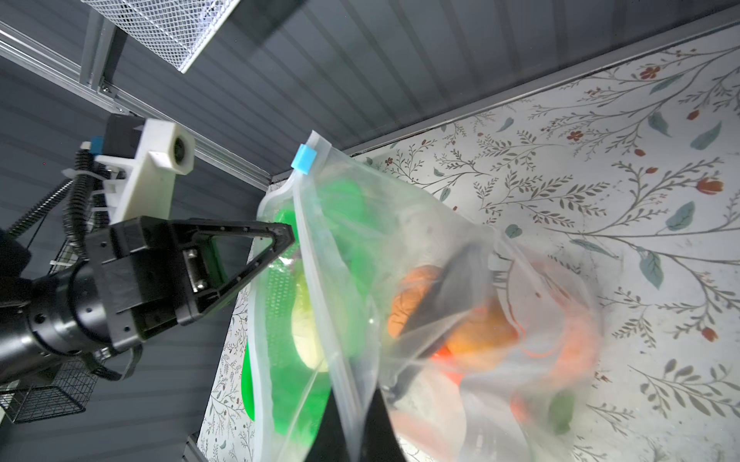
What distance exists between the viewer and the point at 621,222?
0.282 m

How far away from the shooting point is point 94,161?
18.1cm

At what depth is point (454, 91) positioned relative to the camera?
0.467m

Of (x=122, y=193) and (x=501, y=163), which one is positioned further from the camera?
(x=501, y=163)

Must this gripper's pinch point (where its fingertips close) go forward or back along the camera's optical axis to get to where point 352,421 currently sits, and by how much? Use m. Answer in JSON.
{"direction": "back", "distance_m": 0.029}

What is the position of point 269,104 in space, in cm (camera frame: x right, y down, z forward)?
(-19.4, -25.3, 58.4)

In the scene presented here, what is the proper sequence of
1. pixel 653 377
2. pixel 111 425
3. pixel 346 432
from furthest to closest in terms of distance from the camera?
pixel 111 425, pixel 653 377, pixel 346 432

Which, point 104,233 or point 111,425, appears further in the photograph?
point 111,425

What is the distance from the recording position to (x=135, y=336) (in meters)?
0.142

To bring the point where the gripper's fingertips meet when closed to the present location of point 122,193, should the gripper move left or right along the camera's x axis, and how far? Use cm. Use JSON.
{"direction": "left", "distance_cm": 16.2}

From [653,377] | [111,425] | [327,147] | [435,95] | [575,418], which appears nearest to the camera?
[327,147]

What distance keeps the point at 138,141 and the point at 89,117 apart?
0.649 metres

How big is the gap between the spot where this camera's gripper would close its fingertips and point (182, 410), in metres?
0.865

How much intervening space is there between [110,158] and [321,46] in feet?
1.190

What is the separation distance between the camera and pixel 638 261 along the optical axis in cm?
26.5

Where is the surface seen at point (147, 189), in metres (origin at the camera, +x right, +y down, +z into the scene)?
(-0.149, -0.024, 0.186)

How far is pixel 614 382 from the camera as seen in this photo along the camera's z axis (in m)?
0.250

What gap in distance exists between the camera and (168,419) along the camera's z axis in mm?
671

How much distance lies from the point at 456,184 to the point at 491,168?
5.5 centimetres

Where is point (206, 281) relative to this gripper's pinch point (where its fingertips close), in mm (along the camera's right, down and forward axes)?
(-103, -14, 86)

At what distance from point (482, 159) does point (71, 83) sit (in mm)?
862

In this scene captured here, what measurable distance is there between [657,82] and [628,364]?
29.7 centimetres

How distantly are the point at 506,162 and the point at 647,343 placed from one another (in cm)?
24.3

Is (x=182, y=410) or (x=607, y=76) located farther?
(x=182, y=410)

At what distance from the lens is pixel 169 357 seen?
0.680m

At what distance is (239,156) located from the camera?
825 mm

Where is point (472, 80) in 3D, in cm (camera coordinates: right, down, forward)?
(19.8, -23.0, 44.1)
